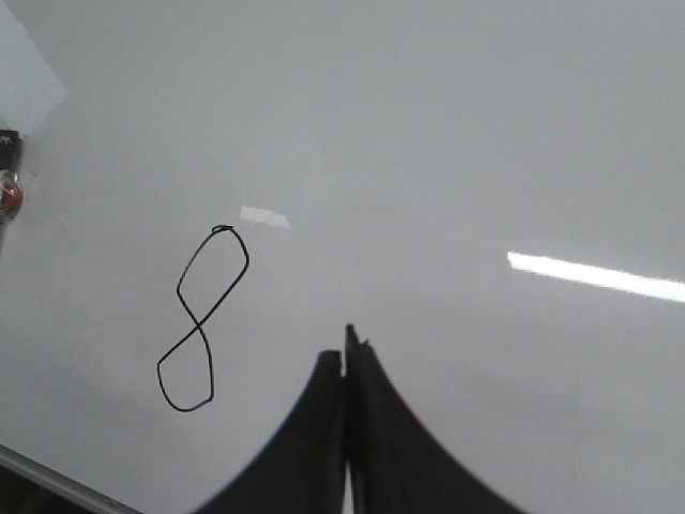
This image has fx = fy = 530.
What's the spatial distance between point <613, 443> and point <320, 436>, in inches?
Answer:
I'd say 13 inches.
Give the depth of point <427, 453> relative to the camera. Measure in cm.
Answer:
Around 7 centimeters.
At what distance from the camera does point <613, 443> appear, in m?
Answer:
Looks like 0.34 meters.
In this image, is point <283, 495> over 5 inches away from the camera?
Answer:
No.
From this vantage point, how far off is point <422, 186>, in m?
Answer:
Roughly 0.40 meters.
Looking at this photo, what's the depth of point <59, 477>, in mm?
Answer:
It's 511 millimeters away.
